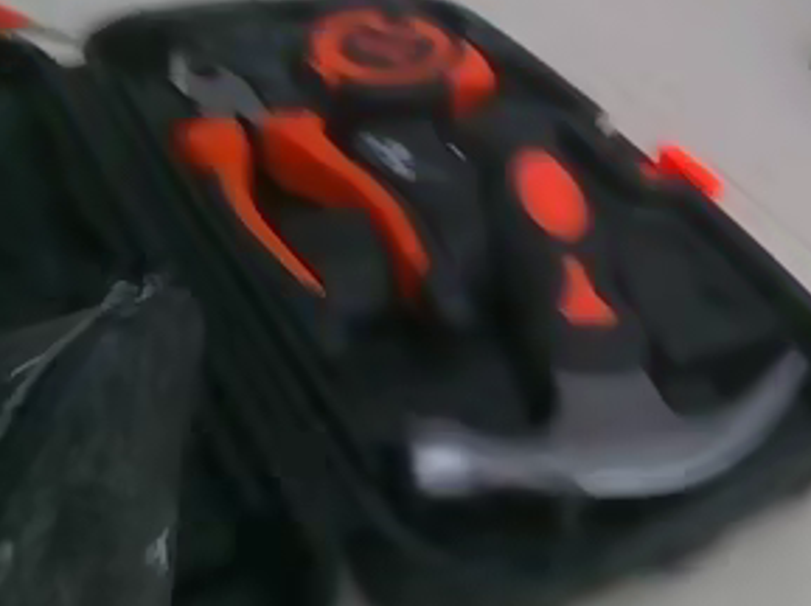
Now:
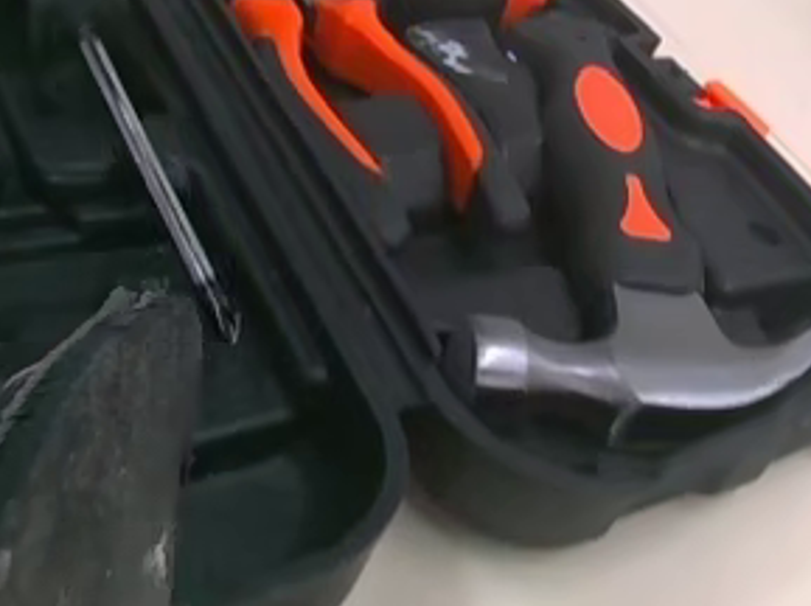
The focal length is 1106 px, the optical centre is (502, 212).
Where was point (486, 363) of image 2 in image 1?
[427, 473]
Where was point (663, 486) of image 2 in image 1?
[616, 571]
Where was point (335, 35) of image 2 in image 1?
[282, 154]
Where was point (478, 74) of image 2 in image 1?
[422, 175]
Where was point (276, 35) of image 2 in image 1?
[220, 164]
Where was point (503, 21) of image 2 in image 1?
[448, 117]
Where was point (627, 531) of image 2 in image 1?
out of view
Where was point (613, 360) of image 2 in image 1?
[556, 451]
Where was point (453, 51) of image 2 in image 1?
[398, 156]
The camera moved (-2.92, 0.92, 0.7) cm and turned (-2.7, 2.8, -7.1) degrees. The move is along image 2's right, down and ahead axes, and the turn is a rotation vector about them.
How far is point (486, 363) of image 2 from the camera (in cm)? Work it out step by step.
Match in image 1: (427, 473)
Lens distortion: small
Without the rotation = (427, 473) rotated by (2.7, -2.8, 7.1) degrees = (345, 405)
Disparity in x = 345 - 486 = -141 px
Pixels from centre = 345 - 502 = -157 px
Depth = (focal length * move right - pixels from centre * move ahead) / disparity = (1106 * (-2.92) - (-157) * 0.7) / (-141) = (-3229.52 - (-109.9)) / (-141) = -3119.62 / (-141) = 22.1 cm
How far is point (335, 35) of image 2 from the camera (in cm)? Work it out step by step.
Match in image 1: (282, 154)
Lens distortion: small
Without the rotation = (282, 154) rotated by (2.7, -2.8, 7.1) degrees = (237, 70)
Disparity in x = 237 - 335 = -98 px
Pixels from centre = 237 - 502 = -265 px
Depth = (focal length * move right - pixels from centre * move ahead) / disparity = (1106 * (-2.92) - (-265) * 0.7) / (-98) = (-3229.52 - (-185.5)) / (-98) = -3044.02 / (-98) = 31.1 cm
